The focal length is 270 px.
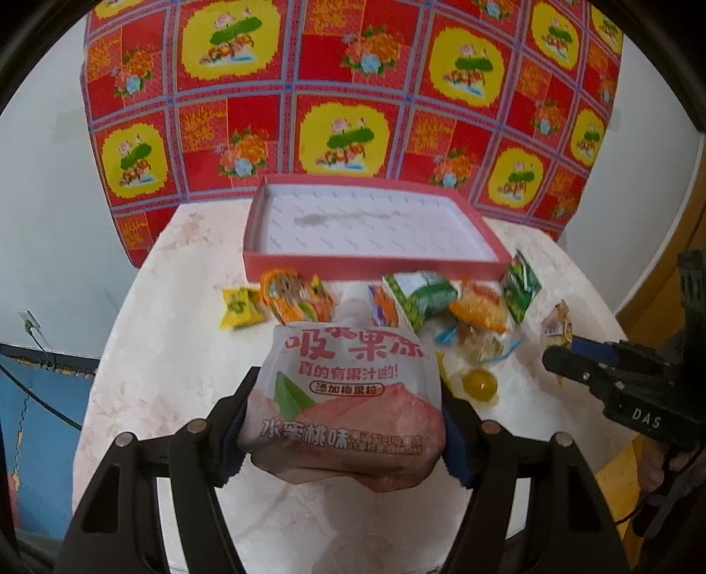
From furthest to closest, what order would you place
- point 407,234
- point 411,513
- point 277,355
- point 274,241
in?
point 407,234
point 274,241
point 411,513
point 277,355

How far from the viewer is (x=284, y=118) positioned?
0.270 meters

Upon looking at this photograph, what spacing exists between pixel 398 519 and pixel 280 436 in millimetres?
109

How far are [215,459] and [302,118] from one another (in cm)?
34.4

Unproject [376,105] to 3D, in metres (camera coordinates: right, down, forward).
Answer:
(0.043, -0.244, 0.271)

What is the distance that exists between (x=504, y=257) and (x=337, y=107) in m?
0.271

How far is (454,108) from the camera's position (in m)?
0.274

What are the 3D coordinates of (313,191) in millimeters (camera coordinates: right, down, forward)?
(-38, -149, 347)

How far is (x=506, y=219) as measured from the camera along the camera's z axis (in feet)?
1.372

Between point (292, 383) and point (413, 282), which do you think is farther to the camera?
point (413, 282)

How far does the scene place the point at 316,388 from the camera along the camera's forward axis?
89mm

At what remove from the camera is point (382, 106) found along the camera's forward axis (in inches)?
10.71

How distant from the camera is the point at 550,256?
34.7 cm

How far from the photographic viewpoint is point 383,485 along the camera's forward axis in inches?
2.94

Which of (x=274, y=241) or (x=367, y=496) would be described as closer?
(x=367, y=496)

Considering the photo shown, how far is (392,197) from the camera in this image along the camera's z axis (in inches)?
14.45

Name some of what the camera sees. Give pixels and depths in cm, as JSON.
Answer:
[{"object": "pink box", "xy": [375, 265], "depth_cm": 23.3}, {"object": "round white table", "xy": [177, 345], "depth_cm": 17.5}, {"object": "yellow jelly ball", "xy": [479, 385], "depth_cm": 17.2}]

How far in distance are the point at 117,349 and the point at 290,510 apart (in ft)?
0.577
